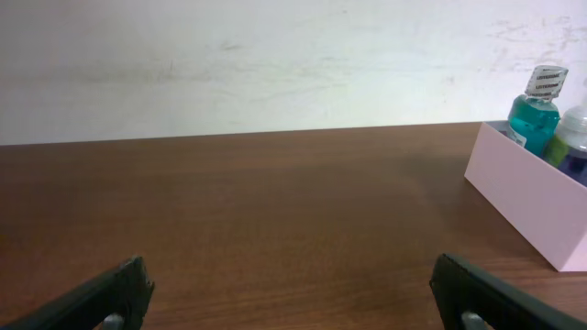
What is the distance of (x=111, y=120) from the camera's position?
0.584m

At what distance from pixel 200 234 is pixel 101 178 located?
0.779 ft

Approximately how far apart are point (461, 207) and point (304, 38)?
0.387 meters

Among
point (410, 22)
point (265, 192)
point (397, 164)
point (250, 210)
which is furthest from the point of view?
point (410, 22)

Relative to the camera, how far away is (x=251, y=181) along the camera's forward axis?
45.8 centimetres

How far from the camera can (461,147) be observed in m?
0.553

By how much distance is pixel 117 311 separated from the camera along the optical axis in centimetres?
7.9

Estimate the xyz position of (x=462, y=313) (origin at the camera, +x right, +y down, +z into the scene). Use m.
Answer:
(0.047, 0.041, 0.082)

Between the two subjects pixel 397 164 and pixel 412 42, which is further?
pixel 412 42

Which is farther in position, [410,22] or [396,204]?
[410,22]

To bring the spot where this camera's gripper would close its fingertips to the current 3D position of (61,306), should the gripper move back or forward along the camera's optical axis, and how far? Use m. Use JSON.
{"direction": "back", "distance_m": 0.033}

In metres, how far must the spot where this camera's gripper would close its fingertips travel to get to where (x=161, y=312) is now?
0.234

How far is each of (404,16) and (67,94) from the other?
2.111 feet

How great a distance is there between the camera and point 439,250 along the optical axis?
330 mm

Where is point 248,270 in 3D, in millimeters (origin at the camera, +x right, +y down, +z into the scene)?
(-49, 109, 309)

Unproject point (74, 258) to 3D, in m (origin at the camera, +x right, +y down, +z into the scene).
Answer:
(-0.244, 0.103, 0.326)

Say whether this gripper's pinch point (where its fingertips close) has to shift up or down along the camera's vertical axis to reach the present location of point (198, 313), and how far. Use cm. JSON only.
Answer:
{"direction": "down", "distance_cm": 10.0}

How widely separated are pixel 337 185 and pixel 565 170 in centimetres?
28.1

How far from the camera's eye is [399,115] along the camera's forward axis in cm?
64.7

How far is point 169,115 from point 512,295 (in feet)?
2.031

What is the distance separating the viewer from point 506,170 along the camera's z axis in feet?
1.240

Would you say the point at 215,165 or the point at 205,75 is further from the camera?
the point at 205,75

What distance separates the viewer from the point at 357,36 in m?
0.555

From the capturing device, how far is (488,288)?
0.070m

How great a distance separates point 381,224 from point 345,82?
330 mm

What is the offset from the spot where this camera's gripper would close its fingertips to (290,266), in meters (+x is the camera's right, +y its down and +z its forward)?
(-0.004, 0.073, 0.219)

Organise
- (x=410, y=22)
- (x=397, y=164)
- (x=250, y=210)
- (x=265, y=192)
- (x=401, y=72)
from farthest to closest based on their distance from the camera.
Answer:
(x=401, y=72), (x=410, y=22), (x=397, y=164), (x=265, y=192), (x=250, y=210)
